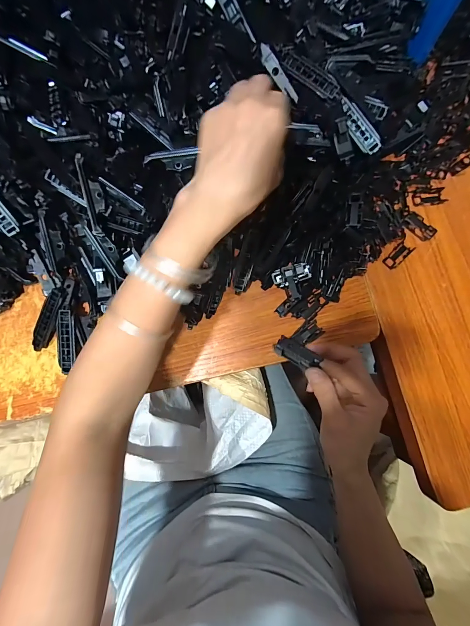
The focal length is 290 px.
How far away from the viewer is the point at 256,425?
0.41 meters

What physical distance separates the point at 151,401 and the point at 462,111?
637 mm

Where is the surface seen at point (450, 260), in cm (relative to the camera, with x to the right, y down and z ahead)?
(27.6, -6.7, 36.7)

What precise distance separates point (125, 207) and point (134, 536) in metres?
0.42

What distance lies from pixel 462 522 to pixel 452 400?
611 millimetres

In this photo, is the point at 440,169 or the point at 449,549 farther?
the point at 449,549

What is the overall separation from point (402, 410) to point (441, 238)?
227mm

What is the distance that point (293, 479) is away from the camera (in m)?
0.41

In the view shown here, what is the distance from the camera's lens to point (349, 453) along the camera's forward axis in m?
0.26

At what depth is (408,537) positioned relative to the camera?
0.68m

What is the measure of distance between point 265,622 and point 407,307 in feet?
1.10

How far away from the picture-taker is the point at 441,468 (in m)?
0.33

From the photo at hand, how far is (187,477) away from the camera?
0.40 meters

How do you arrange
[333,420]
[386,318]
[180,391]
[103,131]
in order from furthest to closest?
[180,391] > [386,318] > [103,131] > [333,420]

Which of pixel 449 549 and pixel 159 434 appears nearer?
pixel 159 434

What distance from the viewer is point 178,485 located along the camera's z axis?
16.16 inches

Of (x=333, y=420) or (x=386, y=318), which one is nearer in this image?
(x=333, y=420)

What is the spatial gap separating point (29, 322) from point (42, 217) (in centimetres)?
13.3

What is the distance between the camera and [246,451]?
1.313ft

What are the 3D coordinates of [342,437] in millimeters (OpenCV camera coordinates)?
(96, 111, 256)

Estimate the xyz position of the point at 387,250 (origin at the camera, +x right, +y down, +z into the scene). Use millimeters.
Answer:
(195, -79, 366)

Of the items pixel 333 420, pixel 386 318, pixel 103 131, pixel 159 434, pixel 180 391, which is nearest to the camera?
pixel 333 420

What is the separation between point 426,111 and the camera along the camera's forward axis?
0.38 m
